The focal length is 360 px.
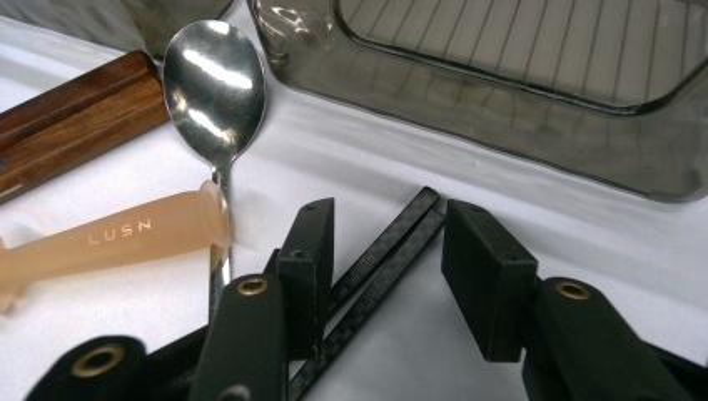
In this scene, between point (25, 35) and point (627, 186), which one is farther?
point (25, 35)

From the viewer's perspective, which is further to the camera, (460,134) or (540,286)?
(460,134)

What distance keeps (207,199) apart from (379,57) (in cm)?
6.5

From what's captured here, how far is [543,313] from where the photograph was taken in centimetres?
6.1

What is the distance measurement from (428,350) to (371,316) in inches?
0.71

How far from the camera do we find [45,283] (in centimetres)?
11.5

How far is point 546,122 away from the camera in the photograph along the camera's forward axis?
103mm

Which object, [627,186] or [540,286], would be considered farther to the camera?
[627,186]

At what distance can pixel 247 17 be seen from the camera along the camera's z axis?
0.159 m

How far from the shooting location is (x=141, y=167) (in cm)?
13.0

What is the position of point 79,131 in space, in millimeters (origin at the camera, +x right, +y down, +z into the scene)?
(-96, -24, 126)

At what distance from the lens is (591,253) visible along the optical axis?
108mm

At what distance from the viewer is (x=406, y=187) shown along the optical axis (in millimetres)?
121

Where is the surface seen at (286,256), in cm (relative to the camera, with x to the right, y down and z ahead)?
(-1.3, 1.0, 6.8)

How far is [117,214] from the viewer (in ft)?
0.342

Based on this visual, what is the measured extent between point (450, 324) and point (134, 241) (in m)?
0.093

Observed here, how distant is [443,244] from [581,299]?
0.164 feet

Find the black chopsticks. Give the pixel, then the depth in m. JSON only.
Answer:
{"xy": [379, 251], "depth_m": 0.109}
